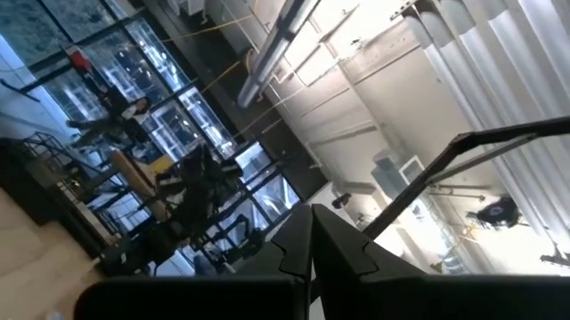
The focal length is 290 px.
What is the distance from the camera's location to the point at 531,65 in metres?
1.240

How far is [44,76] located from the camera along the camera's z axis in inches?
134.09

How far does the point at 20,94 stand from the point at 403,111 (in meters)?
4.171

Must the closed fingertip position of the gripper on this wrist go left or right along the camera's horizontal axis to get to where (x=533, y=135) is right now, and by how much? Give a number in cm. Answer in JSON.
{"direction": "right", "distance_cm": 62.0}

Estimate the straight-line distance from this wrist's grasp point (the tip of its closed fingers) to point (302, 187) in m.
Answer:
4.089

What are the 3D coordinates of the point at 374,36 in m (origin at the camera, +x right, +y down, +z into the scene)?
(0.645, -0.935, 2.112)

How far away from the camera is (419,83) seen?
6.889 ft

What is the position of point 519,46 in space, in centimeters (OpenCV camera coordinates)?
(101.2, -50.5, 123.9)

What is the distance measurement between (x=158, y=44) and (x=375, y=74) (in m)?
2.874

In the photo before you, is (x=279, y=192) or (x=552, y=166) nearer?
(x=552, y=166)

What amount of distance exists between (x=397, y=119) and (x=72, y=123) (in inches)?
142.88

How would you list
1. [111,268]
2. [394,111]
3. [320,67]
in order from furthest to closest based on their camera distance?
[320,67], [394,111], [111,268]

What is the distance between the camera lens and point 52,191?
58.4 centimetres

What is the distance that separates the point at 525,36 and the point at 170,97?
3.577 meters

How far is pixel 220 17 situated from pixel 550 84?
3626 millimetres

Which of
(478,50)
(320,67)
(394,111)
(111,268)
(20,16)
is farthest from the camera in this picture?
(20,16)

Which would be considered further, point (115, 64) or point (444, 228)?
point (115, 64)

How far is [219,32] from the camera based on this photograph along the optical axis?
399.1 cm

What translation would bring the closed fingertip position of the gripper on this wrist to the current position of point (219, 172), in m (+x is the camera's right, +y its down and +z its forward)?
(-0.157, 0.001, 0.518)

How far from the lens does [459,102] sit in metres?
1.556

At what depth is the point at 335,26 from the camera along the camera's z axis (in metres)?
2.363

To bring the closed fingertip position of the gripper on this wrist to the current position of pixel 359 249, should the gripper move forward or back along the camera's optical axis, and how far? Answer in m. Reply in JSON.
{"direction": "back", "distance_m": 0.040}

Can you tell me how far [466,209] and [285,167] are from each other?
2277mm

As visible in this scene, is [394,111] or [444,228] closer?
[394,111]

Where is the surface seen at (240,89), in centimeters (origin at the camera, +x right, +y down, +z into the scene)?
(-63.9, -102.1, 400.6)

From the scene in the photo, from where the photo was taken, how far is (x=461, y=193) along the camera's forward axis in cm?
255.0

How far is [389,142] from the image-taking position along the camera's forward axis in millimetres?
2751
